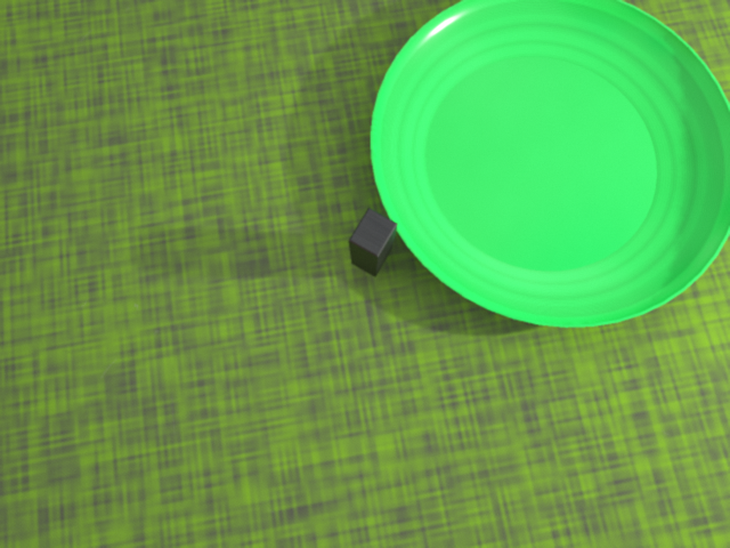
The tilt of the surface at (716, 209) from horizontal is 39 deg.
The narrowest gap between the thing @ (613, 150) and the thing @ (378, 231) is 5 mm.
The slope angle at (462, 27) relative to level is 34 deg.
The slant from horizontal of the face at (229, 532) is 0 deg.
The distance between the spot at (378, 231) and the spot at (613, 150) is 201 mm.
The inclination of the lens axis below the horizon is 79 deg.
